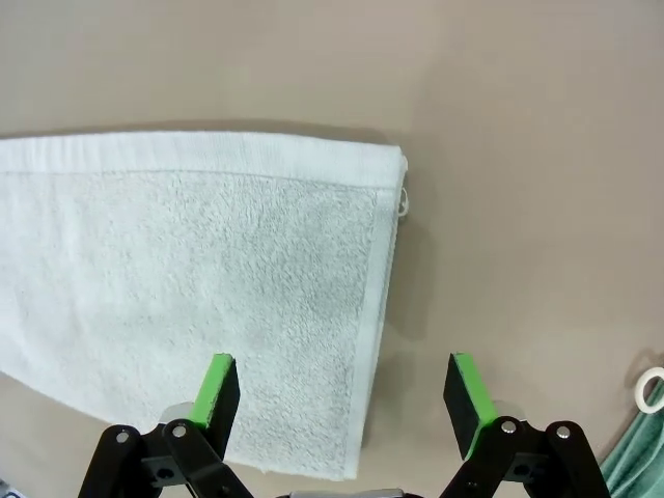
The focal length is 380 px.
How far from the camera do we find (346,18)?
0.124 metres

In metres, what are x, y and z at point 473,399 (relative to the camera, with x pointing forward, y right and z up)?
(0.102, 0.042, -0.043)

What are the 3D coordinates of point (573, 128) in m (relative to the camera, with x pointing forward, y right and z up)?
(0.127, 0.099, 0.053)

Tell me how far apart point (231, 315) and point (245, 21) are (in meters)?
0.129

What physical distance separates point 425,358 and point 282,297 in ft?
0.234

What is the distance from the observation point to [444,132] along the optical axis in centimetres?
13.5

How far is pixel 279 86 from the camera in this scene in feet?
0.446

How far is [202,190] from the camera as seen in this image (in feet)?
0.498

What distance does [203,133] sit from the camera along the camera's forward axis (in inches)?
5.66

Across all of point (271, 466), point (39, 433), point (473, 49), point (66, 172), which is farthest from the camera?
point (39, 433)

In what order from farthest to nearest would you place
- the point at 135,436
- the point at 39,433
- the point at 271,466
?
the point at 39,433 → the point at 271,466 → the point at 135,436

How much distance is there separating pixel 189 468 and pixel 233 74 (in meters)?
0.137

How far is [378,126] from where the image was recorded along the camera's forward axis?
13.7 cm

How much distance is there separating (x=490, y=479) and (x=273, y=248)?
0.119 m

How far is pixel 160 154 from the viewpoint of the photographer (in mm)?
148

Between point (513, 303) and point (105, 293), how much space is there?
203 millimetres

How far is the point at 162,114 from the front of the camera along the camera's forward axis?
14.3 centimetres

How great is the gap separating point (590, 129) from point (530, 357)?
109mm

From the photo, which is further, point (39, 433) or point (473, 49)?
point (39, 433)

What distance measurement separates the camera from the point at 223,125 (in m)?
0.143

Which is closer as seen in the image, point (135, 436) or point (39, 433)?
point (135, 436)

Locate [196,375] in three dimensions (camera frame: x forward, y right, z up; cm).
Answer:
(18.5, -7.3, -6.3)

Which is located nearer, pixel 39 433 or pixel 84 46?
pixel 84 46
